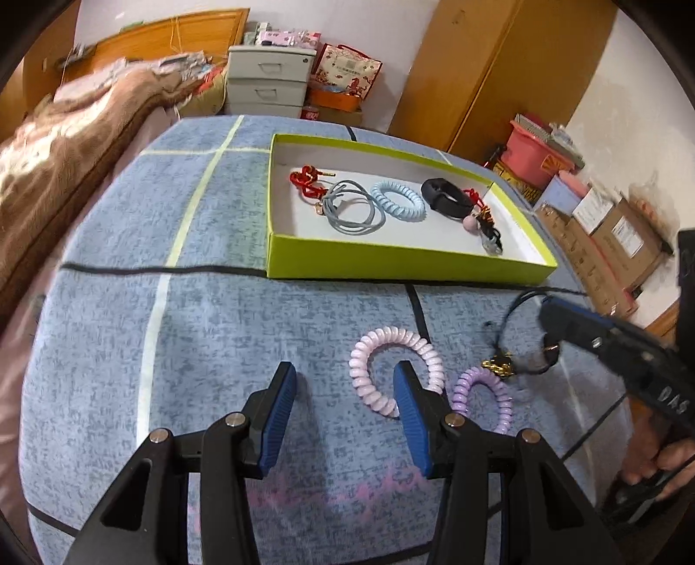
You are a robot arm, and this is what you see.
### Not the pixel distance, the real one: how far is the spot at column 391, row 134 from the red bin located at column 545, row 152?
approx. 42.5 inches

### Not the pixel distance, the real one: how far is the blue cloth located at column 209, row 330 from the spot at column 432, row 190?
approx. 9.1 inches

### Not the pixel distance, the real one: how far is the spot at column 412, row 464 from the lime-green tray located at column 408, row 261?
approx. 4.6 inches

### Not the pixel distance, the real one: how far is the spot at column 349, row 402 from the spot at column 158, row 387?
approx. 3.7 inches

